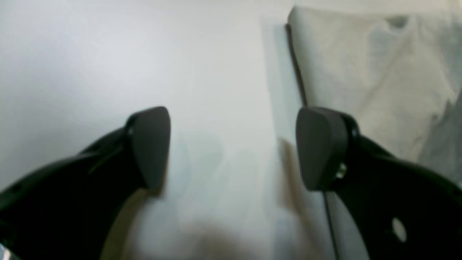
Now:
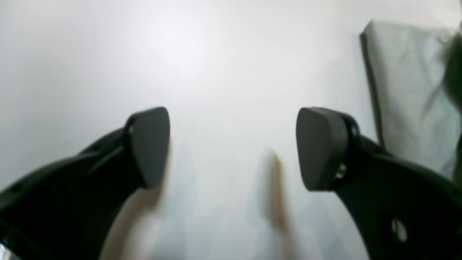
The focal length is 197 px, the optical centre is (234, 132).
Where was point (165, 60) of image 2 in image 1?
out of view
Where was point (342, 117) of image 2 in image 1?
on the gripper
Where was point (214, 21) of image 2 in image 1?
out of view
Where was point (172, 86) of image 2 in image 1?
out of view
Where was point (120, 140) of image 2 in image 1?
on the gripper
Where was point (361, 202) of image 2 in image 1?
on the gripper
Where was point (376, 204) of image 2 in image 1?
on the gripper
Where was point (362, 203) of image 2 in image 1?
on the gripper
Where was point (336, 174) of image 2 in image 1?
on the gripper
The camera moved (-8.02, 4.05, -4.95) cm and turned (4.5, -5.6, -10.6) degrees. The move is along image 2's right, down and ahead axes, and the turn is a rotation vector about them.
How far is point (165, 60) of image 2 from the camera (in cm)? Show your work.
In image 1: out of view, so can't triangulate
Depth ≈ 12.9 cm
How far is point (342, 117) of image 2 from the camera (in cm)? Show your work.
In image 1: it moves with the camera, so can't triangulate
Depth ≈ 7.0 cm
